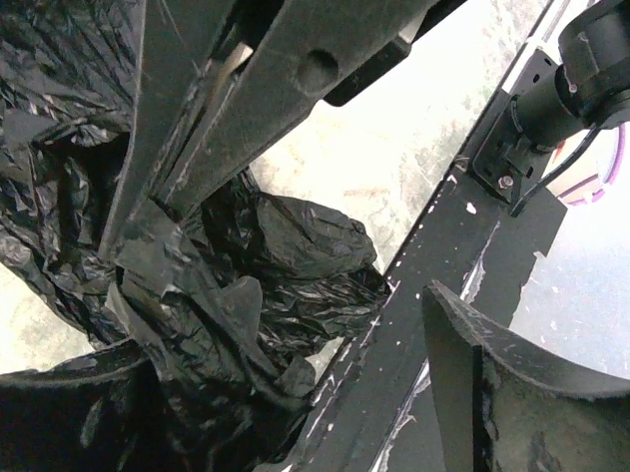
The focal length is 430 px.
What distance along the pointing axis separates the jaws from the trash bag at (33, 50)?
16 centimetres or so.

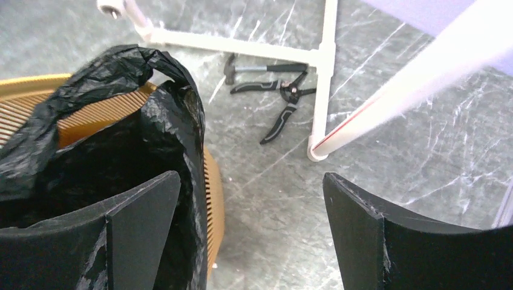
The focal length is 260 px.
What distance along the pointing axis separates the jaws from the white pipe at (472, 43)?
4 centimetres or so.

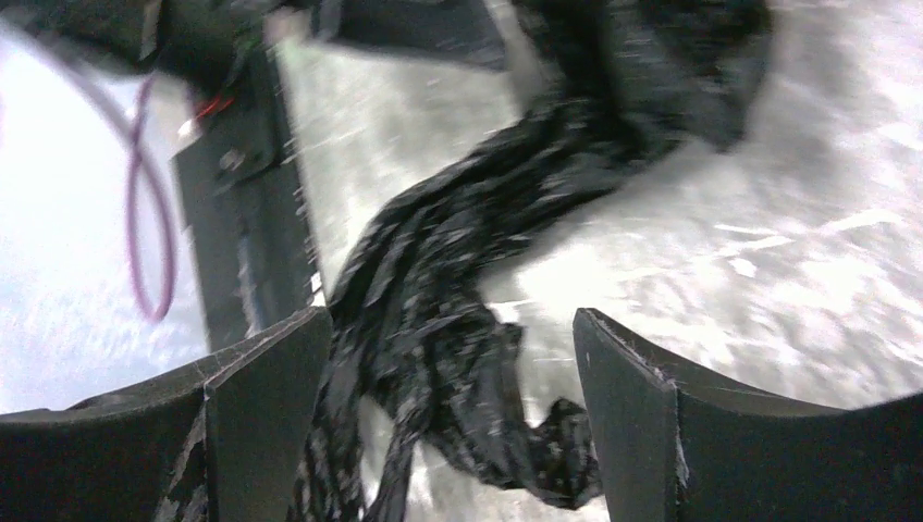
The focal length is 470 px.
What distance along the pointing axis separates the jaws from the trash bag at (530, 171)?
10 centimetres or so.

